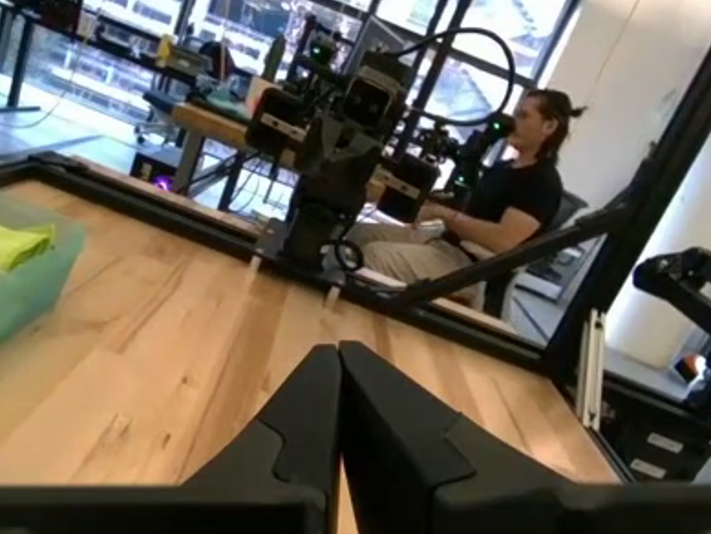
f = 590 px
[request] what depth is the spot at column 302, row 92 at
A: 41.9 cm B: 61.8 cm
[reply] B
[request] Is the spot at column 214, row 112 less than 400 cm out from the lens?
A: No B: Yes
[reply] B
[request] Which has more distance from the camera: the spot at column 355, row 379 or the spot at column 466, row 458?
A: the spot at column 355, row 379 B: the spot at column 466, row 458
[reply] A
[request] The spot at column 386, row 419 or the spot at column 600, row 4, which one's closer?
A: the spot at column 600, row 4 B: the spot at column 386, row 419
[reply] B
[request] If I'm looking through this camera, how far away is the spot at column 419, row 203?
A: 260.6 cm B: 30.1 cm C: 126.9 cm D: 61.8 cm
[reply] D
[request] Estimate the real-world distance between the spot at column 302, row 92 and the spot at column 419, row 203.
A: 16.8 cm B: 11.3 cm C: 25.1 cm D: 7.6 cm
[reply] A
